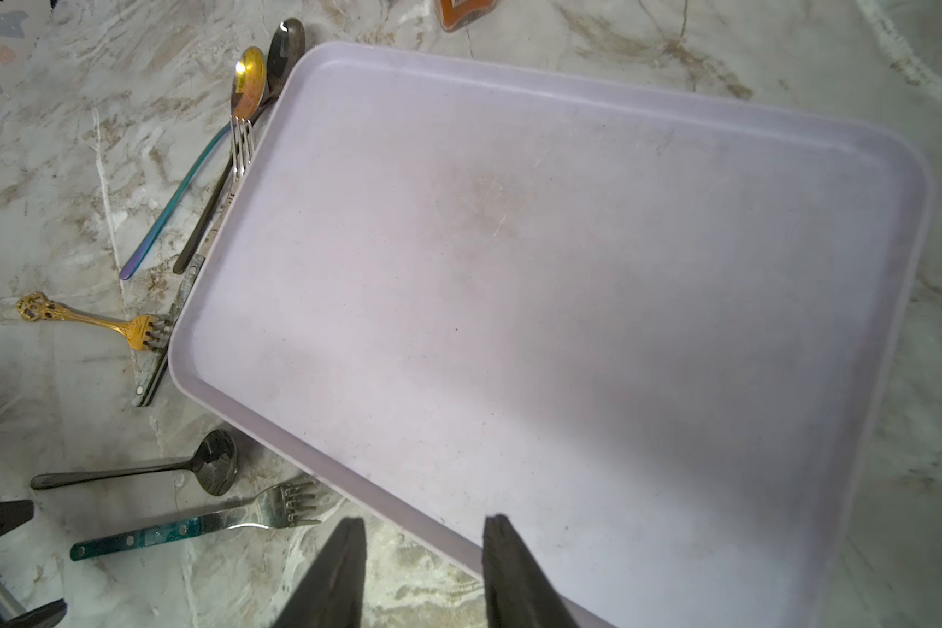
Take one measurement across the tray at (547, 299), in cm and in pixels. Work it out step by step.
Real size: about 27.5 cm
Edges: (469, 571), (605, 83)
Size in the image = sqrt((605 - 469)^2 + (571 - 83)^2) = 507 px
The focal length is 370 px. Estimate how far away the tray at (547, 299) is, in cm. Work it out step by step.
Distance from the camera = focal length * real size / size in the image = 370 * 27.5 / 507 = 20.1 cm
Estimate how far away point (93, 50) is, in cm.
38.5
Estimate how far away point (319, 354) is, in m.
0.245
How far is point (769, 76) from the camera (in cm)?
20.8
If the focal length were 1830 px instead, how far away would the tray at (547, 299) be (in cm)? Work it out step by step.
Distance from the camera = focal length * real size / size in the image = 1830 * 27.5 / 507 = 99.3 cm
